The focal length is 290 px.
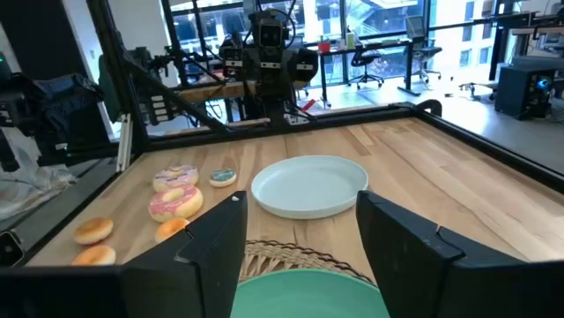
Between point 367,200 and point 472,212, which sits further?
point 472,212

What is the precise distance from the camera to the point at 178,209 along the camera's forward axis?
16.43 inches

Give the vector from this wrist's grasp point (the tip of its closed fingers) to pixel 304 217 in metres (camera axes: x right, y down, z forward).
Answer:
(0.022, 0.063, 0.279)

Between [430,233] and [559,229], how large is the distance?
0.370 metres

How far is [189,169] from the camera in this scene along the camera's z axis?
21.26 inches

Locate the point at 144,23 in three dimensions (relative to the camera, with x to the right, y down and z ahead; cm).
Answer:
(-116.9, -114.8, 242.9)

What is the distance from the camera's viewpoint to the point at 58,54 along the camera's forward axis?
2.350 m

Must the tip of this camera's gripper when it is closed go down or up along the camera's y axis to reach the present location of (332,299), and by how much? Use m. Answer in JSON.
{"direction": "down", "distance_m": 0.103}

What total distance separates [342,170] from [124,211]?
14.66 inches

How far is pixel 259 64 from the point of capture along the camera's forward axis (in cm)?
52.8

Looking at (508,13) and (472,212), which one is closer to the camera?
(472,212)

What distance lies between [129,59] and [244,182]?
0.425 metres

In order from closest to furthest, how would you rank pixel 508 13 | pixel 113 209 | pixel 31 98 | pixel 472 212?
pixel 472 212 < pixel 113 209 < pixel 31 98 < pixel 508 13

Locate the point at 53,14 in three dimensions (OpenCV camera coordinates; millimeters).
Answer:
(-1819, -1143, 2264)

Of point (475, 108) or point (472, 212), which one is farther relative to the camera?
point (475, 108)

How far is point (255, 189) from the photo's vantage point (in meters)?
0.465

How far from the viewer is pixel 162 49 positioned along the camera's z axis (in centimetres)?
251.9

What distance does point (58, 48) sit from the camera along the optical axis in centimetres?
233.8

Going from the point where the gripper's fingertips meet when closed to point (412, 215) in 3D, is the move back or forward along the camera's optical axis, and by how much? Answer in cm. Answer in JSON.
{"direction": "back", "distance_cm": 2.6}

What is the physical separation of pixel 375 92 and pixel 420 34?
102.2 cm

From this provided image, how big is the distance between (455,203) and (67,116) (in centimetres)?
87.7

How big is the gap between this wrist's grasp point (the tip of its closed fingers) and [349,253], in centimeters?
24.0

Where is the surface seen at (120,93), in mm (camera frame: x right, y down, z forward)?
(-382, -153, 677)

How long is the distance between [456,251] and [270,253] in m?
0.289

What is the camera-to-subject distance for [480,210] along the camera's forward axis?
1.181 ft

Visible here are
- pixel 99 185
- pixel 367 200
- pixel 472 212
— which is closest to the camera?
pixel 367 200

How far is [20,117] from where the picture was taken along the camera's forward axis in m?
0.652
